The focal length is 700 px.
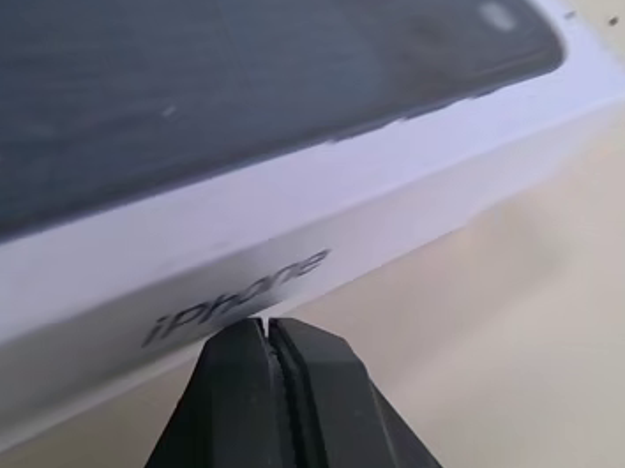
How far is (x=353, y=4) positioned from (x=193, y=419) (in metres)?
0.074

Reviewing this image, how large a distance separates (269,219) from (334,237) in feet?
0.058

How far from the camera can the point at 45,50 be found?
7.9cm

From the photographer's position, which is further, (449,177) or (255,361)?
(449,177)

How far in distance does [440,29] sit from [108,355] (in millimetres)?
78

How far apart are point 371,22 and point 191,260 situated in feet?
0.190

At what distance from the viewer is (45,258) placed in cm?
6.6

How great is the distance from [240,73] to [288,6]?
2.0 centimetres

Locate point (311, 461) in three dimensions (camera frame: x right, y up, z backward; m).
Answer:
(0.000, -0.022, -0.066)

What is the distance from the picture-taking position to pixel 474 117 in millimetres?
113

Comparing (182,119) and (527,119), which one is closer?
(182,119)

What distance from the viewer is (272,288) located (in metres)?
0.102

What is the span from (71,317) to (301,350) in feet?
0.086

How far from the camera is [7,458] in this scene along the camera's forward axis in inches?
3.37

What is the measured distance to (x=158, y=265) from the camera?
0.235ft

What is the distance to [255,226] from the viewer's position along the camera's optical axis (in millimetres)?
80

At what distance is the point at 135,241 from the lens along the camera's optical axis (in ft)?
0.234

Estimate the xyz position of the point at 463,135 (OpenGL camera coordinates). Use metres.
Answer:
(0.022, 0.014, -0.109)

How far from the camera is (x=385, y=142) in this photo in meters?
0.099

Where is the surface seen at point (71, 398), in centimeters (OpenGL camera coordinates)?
(-3.1, -2.1, -8.6)
